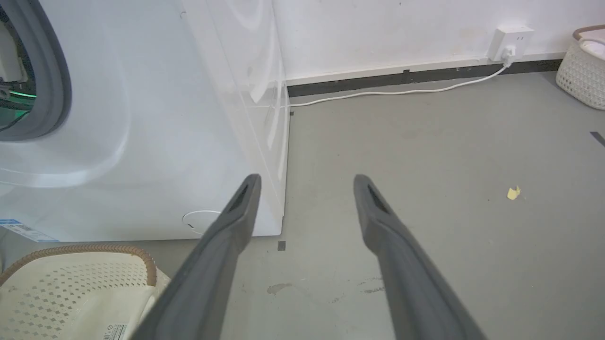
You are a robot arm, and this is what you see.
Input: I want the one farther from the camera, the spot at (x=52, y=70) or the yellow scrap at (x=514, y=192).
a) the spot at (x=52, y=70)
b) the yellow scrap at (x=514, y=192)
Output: b) the yellow scrap at (x=514, y=192)
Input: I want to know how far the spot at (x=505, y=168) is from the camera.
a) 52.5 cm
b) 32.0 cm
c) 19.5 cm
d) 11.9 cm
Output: a) 52.5 cm
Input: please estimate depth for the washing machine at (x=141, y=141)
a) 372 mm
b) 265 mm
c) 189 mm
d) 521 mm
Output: b) 265 mm
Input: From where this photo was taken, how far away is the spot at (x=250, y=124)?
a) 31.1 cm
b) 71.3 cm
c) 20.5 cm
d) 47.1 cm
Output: a) 31.1 cm
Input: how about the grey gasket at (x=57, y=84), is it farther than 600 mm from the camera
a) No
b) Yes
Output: a) No
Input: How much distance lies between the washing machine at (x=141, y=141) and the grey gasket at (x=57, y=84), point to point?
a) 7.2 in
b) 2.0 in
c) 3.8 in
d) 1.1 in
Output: c) 3.8 in
